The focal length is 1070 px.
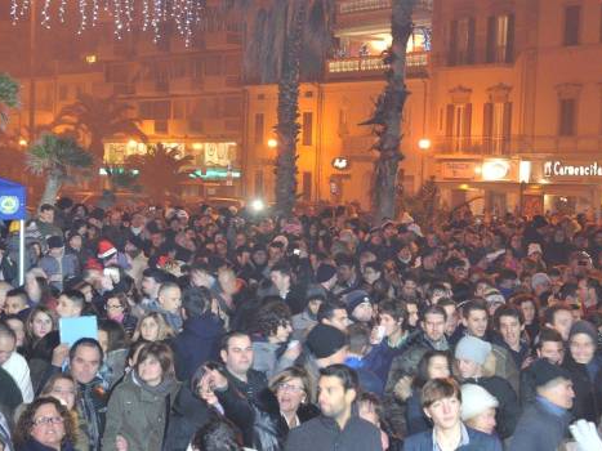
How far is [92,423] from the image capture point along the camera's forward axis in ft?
23.9

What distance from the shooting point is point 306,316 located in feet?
32.1

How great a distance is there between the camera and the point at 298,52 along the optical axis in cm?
2481

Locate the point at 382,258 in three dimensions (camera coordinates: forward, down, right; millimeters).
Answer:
(16223, 498, 1229)

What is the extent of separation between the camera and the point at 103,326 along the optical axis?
8537mm

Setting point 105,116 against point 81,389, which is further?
point 105,116

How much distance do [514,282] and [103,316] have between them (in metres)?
5.12

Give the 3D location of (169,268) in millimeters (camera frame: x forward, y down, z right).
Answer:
(13205, 529, -1611)

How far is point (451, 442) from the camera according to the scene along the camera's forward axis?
5.75m

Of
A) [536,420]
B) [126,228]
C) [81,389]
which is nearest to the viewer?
[536,420]

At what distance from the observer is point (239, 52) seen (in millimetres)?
54855

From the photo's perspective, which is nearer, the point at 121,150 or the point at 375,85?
the point at 375,85

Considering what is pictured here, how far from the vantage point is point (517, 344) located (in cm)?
900

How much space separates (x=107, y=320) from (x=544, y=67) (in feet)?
111

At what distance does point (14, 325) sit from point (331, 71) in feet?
130

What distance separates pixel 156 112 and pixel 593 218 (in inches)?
1313

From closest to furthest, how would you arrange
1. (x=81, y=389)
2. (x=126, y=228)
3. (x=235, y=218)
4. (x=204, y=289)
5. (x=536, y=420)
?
(x=536, y=420)
(x=81, y=389)
(x=204, y=289)
(x=126, y=228)
(x=235, y=218)

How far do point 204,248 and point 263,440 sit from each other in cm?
902

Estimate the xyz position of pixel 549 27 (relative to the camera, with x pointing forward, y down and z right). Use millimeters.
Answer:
(39733, -7369, 9262)

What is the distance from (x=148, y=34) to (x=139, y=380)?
56.0 m

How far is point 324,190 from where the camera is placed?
47802 mm

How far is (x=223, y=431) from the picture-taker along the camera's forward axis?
5.21m

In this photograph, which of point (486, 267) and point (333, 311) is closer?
point (333, 311)
